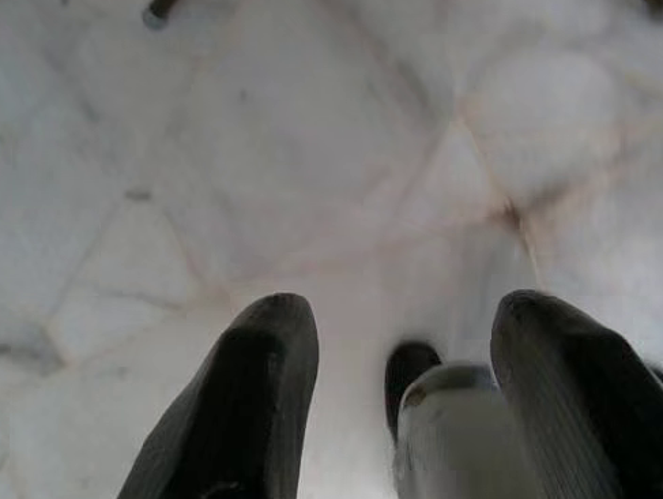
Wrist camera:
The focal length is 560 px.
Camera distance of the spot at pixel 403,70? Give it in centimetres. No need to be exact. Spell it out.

seventy-one centimetres

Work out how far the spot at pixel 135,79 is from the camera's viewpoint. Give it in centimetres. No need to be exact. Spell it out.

seventy-seven centimetres

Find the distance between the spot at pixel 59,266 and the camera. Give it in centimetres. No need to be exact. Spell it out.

seventy-three centimetres

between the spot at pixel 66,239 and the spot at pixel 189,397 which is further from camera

the spot at pixel 66,239

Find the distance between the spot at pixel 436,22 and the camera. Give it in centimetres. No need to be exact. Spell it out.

seventy-one centimetres

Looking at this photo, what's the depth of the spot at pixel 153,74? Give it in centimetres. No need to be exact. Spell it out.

seventy-six centimetres

